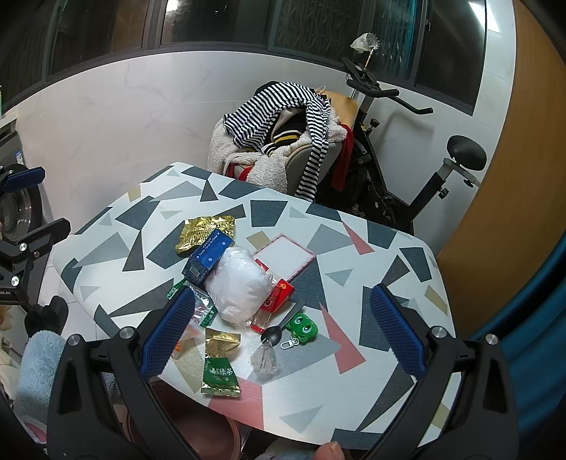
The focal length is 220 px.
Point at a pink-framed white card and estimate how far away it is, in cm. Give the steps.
Pixel: (285, 260)
Opposite edges: (268, 244), (301, 270)
Size in the image = sqrt((301 - 268)^2 + (270 - 244)^2) = 42 px
Actual size ≈ 9.3 cm
Depth = focal length * actual size / size in the image = 220 * 9.3 / 42 = 48.7 cm
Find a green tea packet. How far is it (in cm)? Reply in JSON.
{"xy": [219, 368], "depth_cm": 24.8}
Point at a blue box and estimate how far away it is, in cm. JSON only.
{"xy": [209, 257], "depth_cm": 33.9}
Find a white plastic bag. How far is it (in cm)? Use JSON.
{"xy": [241, 287], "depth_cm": 30.4}
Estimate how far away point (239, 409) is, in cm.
22.1
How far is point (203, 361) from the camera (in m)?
0.269
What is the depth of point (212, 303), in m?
0.354
